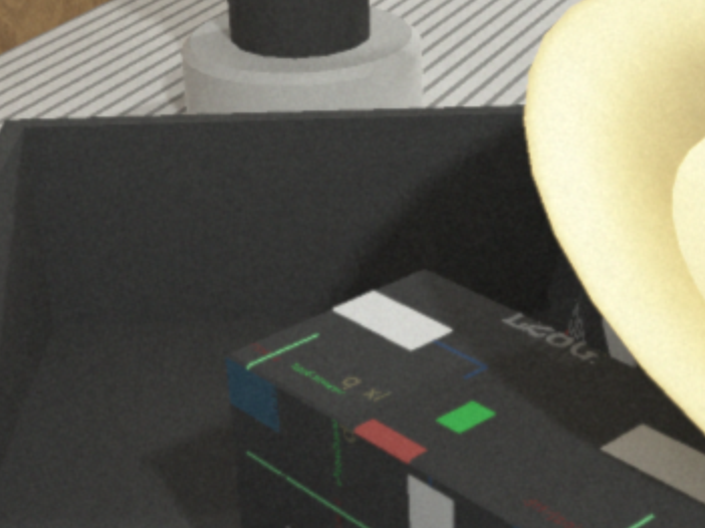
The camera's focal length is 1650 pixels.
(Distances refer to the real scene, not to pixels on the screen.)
- Distance between point (x=358, y=251) and point (x=446, y=524) please
- The distance is about 216 millimetres.
- Tell me if point (x=358, y=251) is beyond 310 millimetres from the camera.
- Yes
- How far back from the lens is point (x=392, y=454)?
- It's 350 millimetres away.
- Find the real distance, not the image one, between point (x=519, y=71) and point (x=509, y=141).
- That's roughly 258 millimetres.
- what depth is point (x=519, y=71) at
- The camera is 782 millimetres from point (x=519, y=71).
- Find the depth of point (x=111, y=193).
- Around 542 millimetres.
